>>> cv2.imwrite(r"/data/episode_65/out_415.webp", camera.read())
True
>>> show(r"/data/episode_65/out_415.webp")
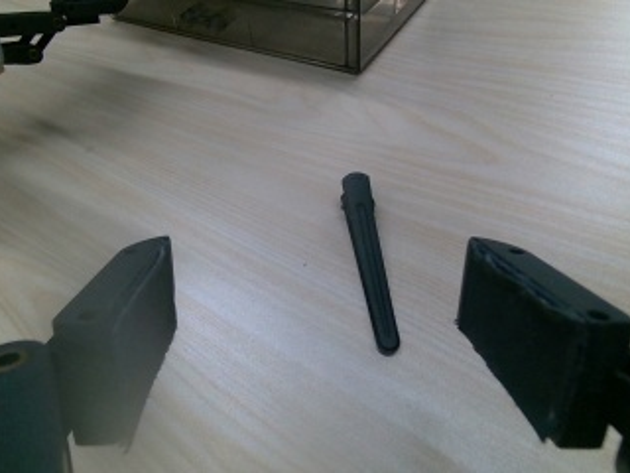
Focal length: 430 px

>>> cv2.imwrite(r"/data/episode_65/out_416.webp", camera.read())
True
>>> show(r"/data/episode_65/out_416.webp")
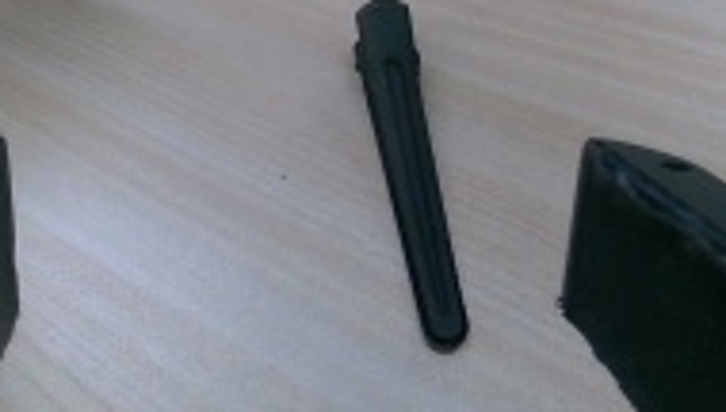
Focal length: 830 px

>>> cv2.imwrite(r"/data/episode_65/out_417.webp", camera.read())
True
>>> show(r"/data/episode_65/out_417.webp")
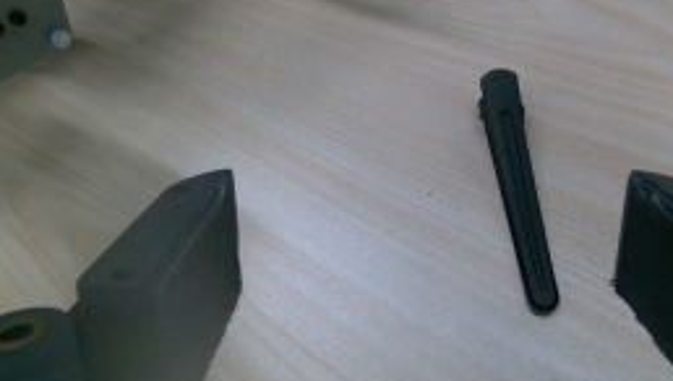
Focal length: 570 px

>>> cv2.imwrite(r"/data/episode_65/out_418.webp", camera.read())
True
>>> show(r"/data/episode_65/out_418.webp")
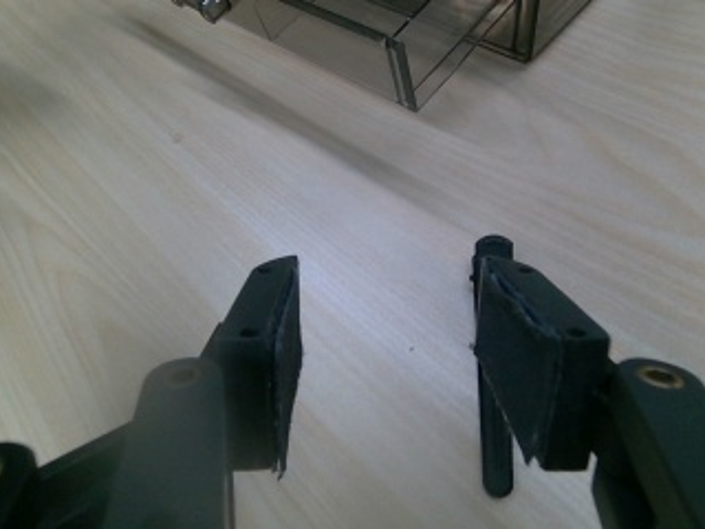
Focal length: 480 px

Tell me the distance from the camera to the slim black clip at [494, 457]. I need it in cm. Its depth is about 13.8 cm.
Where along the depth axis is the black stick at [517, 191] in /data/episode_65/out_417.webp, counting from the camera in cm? 16.5 cm or so.
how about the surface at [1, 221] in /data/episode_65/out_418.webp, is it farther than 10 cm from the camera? Yes
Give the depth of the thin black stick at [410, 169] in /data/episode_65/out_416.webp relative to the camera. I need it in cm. Roughly 17.6 cm from the viewpoint.
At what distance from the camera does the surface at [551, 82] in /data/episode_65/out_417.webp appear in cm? About 19.0 cm from the camera.
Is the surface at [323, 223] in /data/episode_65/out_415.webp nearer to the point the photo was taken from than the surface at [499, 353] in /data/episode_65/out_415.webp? No
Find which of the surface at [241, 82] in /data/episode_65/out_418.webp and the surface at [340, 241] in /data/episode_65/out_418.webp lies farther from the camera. The surface at [241, 82] in /data/episode_65/out_418.webp is deeper.
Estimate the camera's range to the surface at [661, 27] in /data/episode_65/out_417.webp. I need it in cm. 19.3 cm.
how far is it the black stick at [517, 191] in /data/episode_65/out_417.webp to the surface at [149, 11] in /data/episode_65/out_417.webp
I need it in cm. approx 19.4 cm
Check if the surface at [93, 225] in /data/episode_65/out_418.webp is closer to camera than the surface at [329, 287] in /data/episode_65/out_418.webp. No
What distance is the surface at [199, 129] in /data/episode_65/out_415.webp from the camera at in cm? Approximately 24.4 cm.
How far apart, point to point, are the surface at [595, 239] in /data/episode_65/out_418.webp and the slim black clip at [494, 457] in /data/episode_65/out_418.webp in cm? That's roughly 8.2 cm.
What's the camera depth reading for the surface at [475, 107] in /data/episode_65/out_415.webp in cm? 23.3 cm, roughly.
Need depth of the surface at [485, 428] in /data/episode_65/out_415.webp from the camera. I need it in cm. That's 13.9 cm.
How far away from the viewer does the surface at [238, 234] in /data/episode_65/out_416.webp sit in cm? That's 17.4 cm.
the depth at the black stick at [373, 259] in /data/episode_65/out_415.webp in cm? That's 17.5 cm.
